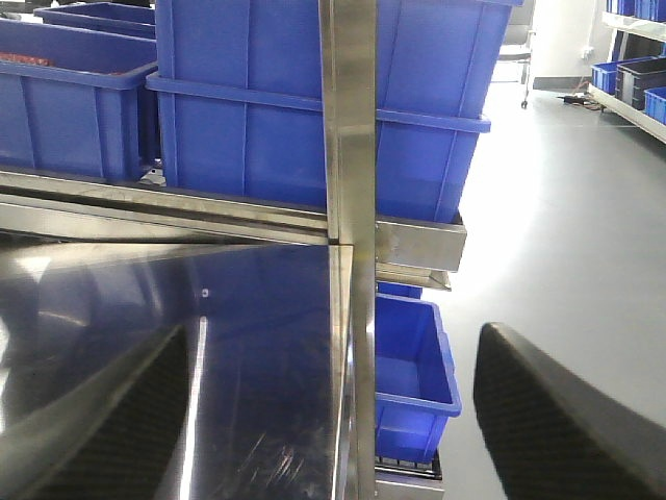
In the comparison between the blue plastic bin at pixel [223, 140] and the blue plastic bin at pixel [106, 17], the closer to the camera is the blue plastic bin at pixel [223, 140].
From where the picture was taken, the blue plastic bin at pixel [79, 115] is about 28.6 inches away.
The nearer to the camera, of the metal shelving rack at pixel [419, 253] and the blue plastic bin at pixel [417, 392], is the metal shelving rack.
